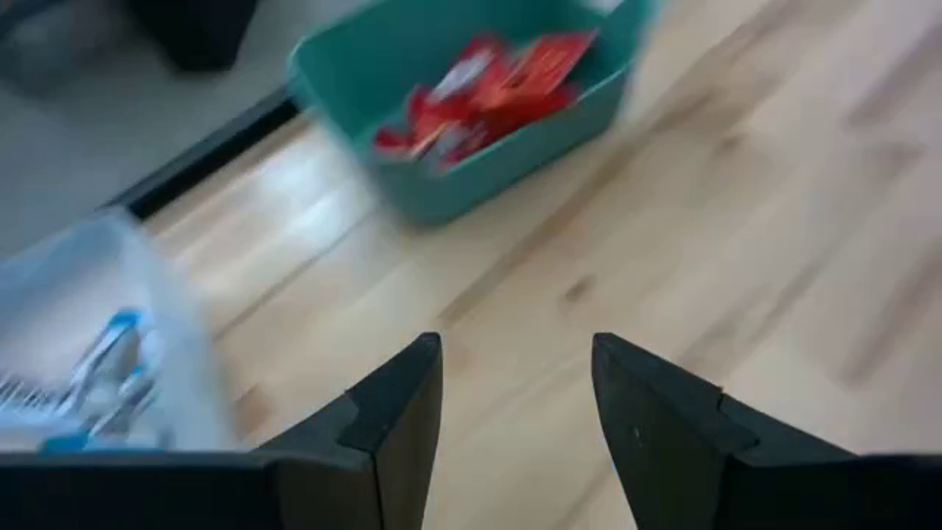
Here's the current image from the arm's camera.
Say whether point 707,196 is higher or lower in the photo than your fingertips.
higher
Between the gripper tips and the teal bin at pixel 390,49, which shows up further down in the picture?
the gripper tips
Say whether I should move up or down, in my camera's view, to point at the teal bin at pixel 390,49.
up
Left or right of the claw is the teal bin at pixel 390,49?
left
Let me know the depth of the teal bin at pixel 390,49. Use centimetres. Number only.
33.7
